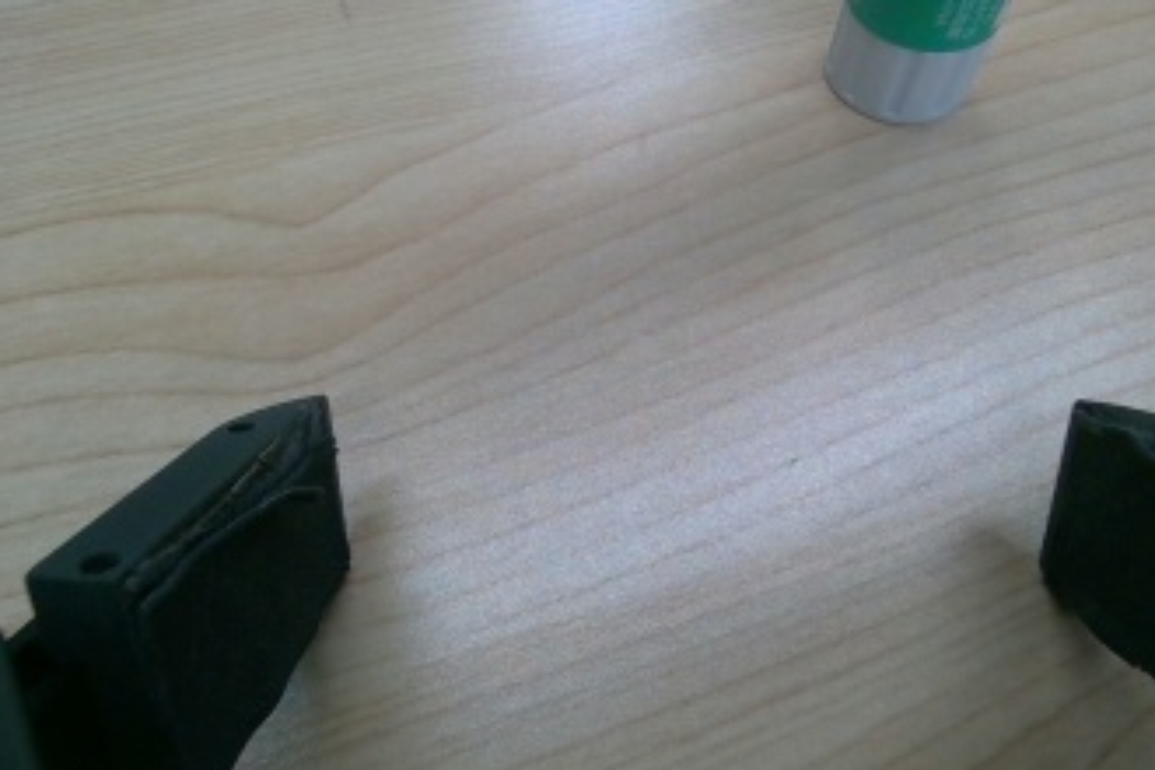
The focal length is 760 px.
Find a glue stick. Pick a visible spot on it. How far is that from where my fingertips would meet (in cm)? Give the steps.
Where the fingertips would meet: pixel (681, 470), depth ≈ 11.4 cm
Glue stick: pixel (911, 43), depth ≈ 11.6 cm
Forward = object depth - fingertip depth = 11.6 - 11.4 = 0.2 cm
Right of the fingertips ≈ 3.6 cm
Down from the fingertips ≈ -6.5 cm
Distance = sqrt(forward^2 + right^2 + down^2) = sqrt(0.2^2 + 3.6^2 + (-6.5)^2) = 7.4 cm
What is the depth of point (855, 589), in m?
0.10
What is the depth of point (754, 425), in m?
0.11
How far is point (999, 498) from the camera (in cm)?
10.1
